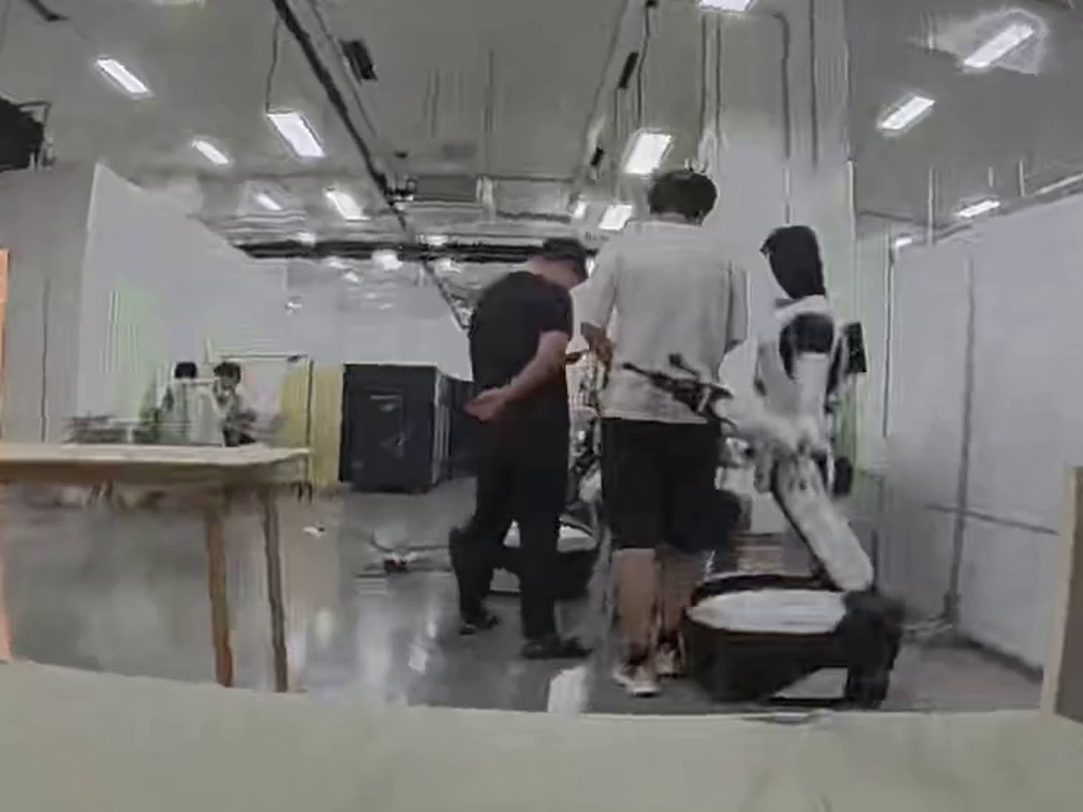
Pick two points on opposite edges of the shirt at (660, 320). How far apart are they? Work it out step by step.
True size ≈ 51.9 cm
Opposite edges: (585, 320), (746, 320)
Size in the image = 746 − 585 = 161 px
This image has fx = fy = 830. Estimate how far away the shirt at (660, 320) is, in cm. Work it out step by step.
Distance from the camera = focal length × true size ÷ size in the image = 830 × 51.9 ÷ 161 = 267.6 cm
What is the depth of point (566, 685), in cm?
267.5
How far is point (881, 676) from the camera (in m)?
2.519
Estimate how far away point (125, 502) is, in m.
6.603
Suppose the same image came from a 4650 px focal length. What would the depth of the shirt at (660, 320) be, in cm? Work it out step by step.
Distance from the camera = focal length × true size ÷ size in the image = 4650 × 51.9 ÷ 161 = 1499.0 cm
